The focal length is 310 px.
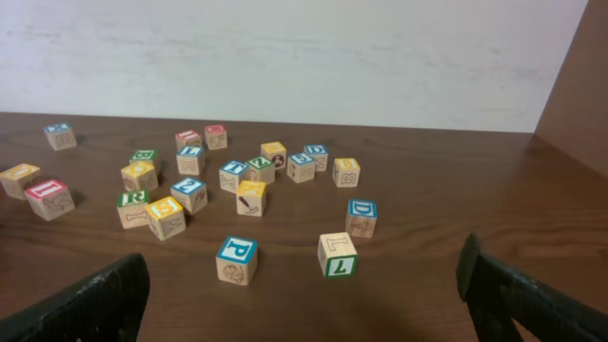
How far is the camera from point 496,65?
59.8 cm

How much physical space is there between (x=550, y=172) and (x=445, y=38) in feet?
0.969

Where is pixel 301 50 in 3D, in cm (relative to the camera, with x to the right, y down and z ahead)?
(-0.5, -21.8, 55.9)

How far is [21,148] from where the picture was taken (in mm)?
478

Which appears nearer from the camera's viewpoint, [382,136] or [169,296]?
[169,296]

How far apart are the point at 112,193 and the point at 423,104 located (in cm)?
56.9

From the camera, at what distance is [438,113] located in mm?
641

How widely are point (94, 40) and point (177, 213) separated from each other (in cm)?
40.8

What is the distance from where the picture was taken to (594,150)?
1.810 feet

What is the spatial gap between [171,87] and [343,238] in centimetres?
45.4

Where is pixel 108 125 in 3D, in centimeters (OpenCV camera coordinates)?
(-36.2, -8.4, 56.6)

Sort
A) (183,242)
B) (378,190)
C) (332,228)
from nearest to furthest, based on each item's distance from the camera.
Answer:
(183,242) < (332,228) < (378,190)

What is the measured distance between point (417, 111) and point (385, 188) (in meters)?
0.270

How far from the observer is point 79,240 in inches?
12.58

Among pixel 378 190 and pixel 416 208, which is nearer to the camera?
pixel 416 208

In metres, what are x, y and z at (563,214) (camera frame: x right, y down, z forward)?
(0.353, 0.059, 0.419)

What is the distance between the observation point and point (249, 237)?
339mm

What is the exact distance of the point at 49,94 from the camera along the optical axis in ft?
1.851

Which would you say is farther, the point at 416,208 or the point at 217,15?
the point at 217,15

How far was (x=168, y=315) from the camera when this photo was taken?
0.255 metres

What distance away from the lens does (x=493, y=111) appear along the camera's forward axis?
2.127 ft

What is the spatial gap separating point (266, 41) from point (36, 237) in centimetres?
43.4

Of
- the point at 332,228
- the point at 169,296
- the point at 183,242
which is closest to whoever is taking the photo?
the point at 169,296
